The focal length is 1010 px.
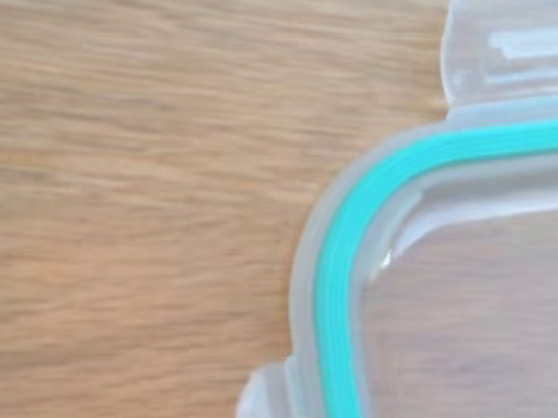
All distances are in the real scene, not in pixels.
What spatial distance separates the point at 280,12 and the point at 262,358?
2.64 inches

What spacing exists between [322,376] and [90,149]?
2.42 inches

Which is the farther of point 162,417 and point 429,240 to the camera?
point 429,240

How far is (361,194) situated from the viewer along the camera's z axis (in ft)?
0.652

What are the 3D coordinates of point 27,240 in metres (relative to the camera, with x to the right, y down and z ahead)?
(-0.044, 0.005, 0.175)

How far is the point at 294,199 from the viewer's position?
0.642 ft

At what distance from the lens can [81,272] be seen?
0.178 m

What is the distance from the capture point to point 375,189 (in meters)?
0.200

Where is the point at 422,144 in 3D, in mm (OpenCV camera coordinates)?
(28, -13, 204)

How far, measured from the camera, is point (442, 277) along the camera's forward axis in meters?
0.206

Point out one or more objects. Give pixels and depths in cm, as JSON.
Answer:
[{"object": "lid", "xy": [526, 391], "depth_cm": 21.1}]

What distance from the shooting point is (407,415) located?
20.0 cm

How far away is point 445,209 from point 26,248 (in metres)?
0.085

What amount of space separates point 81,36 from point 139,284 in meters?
0.046

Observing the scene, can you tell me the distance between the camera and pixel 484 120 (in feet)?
0.700

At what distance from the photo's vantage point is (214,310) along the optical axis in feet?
0.614
